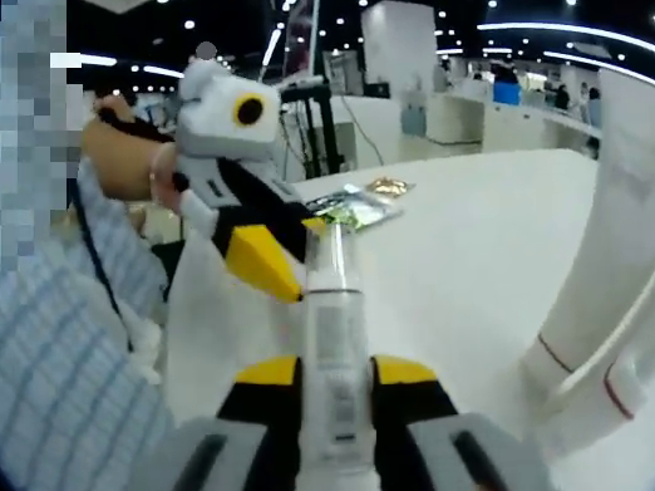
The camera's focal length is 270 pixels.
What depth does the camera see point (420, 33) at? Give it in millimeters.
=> Depth: 2917 millimeters.
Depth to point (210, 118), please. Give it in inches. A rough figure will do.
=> Looks like 6 inches.
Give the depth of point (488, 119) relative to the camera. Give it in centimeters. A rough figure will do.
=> Close to 212 centimeters.
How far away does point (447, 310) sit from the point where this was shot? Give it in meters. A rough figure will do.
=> Approximately 0.20 meters.
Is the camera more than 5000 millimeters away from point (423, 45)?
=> no
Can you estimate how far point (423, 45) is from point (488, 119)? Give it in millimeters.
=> Roughly 2037 millimeters in a straight line.
